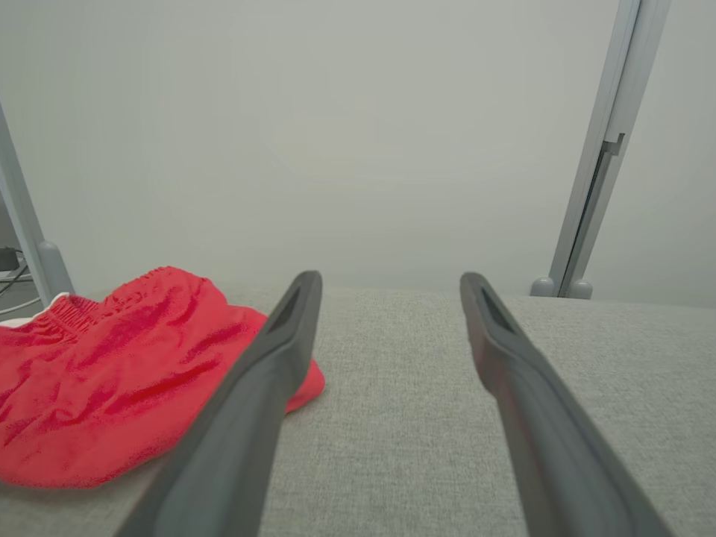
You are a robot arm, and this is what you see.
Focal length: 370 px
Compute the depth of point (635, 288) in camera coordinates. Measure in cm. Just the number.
61.7

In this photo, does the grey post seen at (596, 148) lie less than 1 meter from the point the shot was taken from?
yep

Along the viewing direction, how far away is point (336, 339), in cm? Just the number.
29.6

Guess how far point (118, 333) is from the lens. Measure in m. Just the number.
0.256

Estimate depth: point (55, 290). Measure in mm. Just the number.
804

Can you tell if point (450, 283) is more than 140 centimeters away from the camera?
nope

